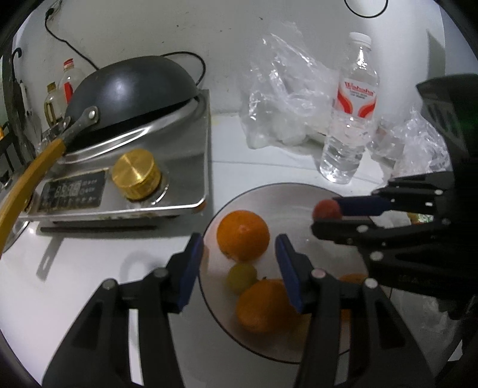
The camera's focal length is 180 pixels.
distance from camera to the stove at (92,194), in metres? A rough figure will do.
0.14 m.
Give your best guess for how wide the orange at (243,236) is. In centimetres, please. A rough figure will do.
4 cm.
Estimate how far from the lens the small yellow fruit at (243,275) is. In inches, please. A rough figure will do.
5 in.
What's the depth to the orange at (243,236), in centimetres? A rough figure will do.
14 cm.
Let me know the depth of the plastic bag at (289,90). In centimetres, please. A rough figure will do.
25 cm.
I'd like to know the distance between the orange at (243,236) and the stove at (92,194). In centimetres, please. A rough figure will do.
15 cm.
